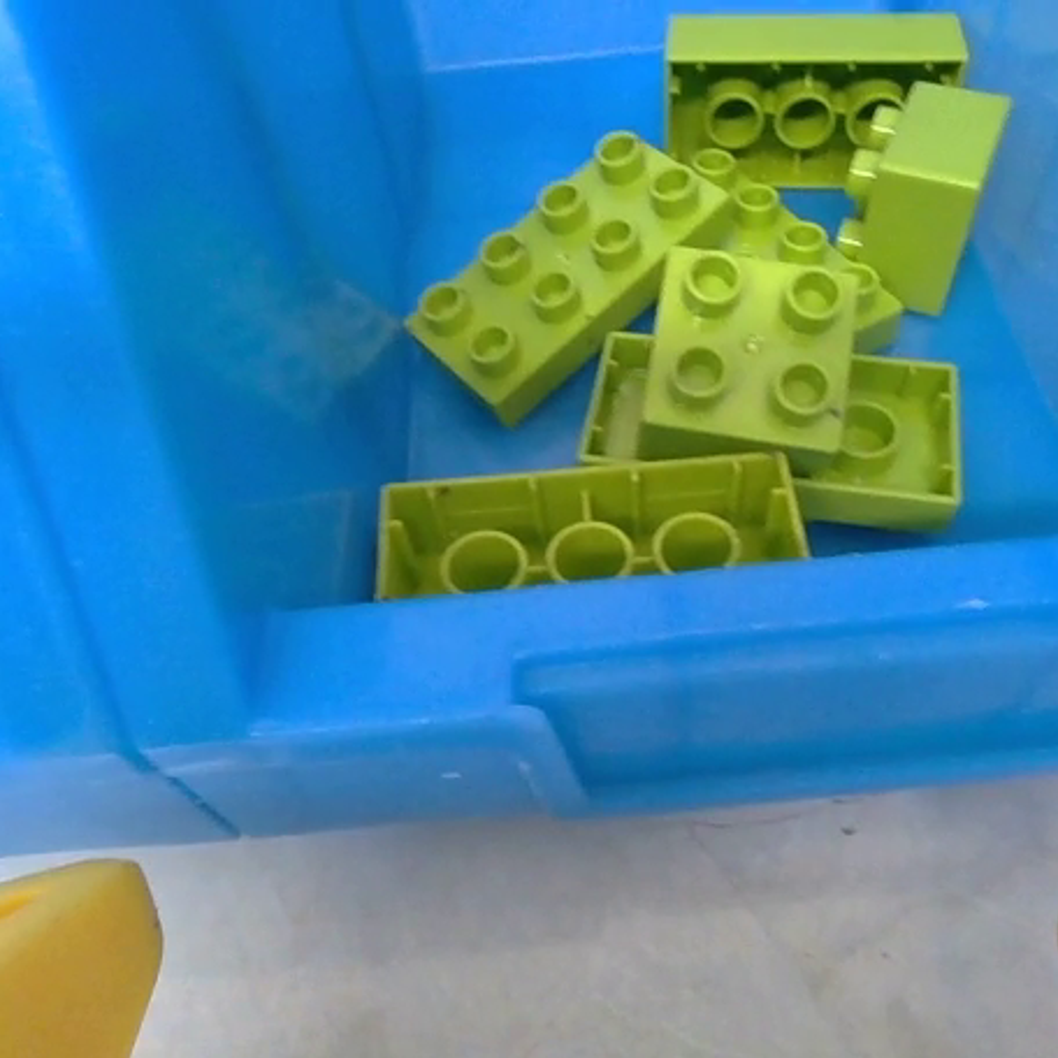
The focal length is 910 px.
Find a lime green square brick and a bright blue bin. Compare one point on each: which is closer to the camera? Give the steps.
Lime green square brick: pixel (560, 279), depth: about 17.3 cm
Bright blue bin: pixel (156, 221), depth: about 8.2 cm
Depths: 8.2 < 17.3
Closer: bright blue bin
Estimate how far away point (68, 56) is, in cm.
7.0
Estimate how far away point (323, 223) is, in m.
0.14
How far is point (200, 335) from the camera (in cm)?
8.9
